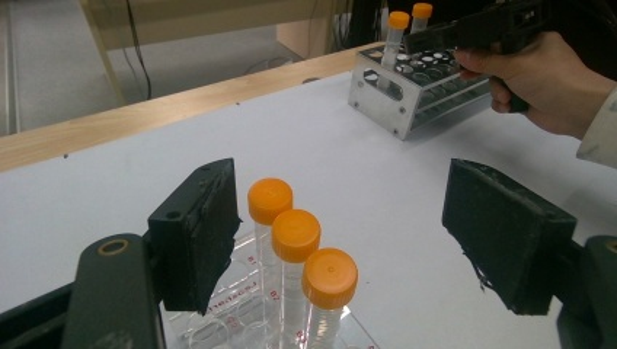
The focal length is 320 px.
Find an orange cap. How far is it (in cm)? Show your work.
Location: (331, 269)
Opposite edges: (330, 249), (330, 309)
Size in the image = 309 − 249 = 60 px
Actual size ≈ 2.2 cm
Depth = focal length × actual size ÷ size in the image = 320 × 2.2 ÷ 60 = 11.7 cm
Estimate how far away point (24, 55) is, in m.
1.93
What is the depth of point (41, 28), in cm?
224.8
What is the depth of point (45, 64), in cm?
186.3
